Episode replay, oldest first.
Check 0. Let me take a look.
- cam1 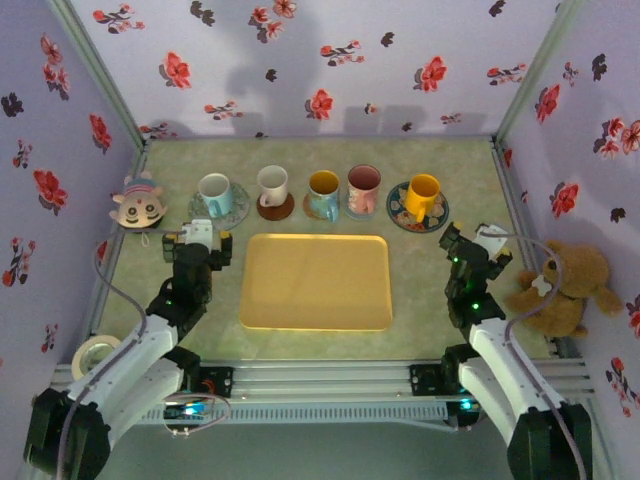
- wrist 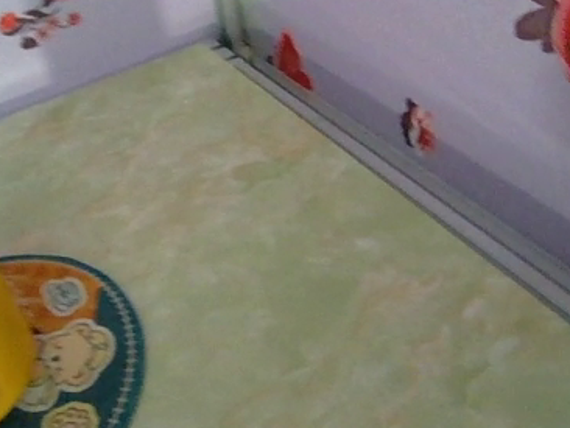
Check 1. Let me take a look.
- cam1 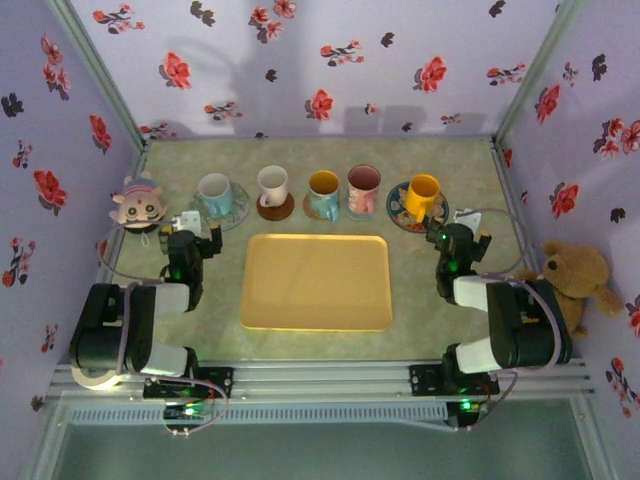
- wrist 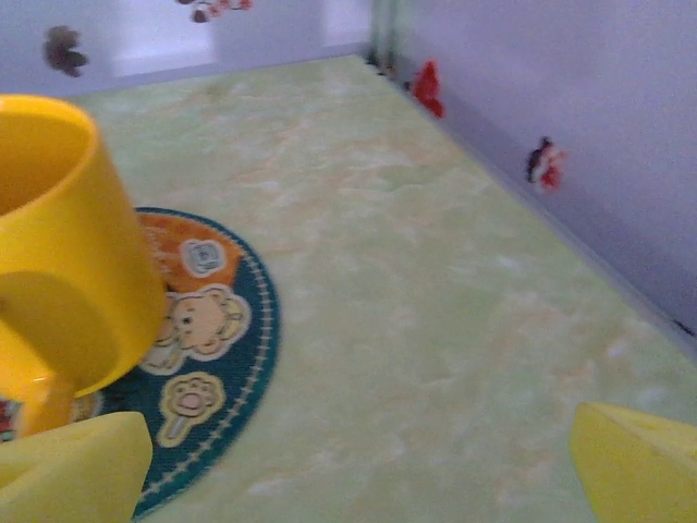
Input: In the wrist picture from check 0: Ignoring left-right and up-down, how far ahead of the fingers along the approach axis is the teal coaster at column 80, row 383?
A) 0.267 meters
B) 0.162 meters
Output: B
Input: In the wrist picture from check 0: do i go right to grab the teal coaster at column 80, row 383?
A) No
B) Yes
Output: A
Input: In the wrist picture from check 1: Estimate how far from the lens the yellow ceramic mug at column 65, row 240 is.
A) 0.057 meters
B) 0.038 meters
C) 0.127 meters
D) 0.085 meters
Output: C
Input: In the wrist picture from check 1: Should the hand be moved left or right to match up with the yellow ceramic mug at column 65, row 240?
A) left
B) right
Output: A
